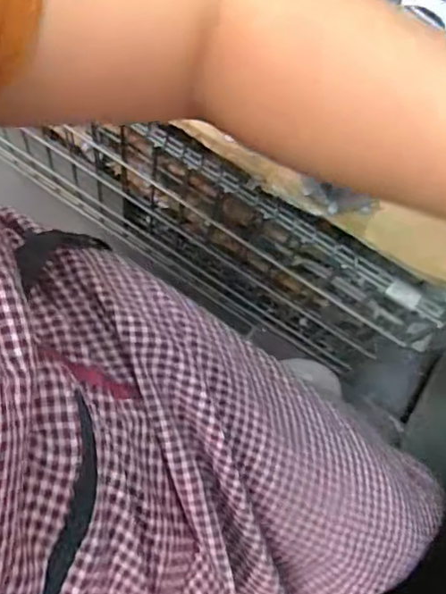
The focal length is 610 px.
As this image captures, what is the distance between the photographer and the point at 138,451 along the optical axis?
0.373m

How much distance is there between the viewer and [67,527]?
0.321 meters

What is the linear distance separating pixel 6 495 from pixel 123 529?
0.146 meters

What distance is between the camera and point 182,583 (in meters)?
0.418

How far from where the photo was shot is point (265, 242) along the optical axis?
30.61 inches

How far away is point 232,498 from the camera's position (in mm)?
414

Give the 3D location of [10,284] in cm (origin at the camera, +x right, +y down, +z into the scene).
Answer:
(-9.5, -0.6, 26.0)

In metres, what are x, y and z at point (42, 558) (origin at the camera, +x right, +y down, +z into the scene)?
(-0.096, 0.136, 0.322)

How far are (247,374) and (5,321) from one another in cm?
24.1

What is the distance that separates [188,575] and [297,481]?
3.96 inches

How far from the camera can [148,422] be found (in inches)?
15.02

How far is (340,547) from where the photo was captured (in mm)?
490

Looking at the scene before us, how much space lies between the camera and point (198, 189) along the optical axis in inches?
30.27

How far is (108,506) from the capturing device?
1.133ft

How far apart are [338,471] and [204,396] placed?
0.147 m

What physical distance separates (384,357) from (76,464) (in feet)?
2.150

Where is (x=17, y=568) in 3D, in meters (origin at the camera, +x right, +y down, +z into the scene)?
(-0.103, 0.133, 0.303)
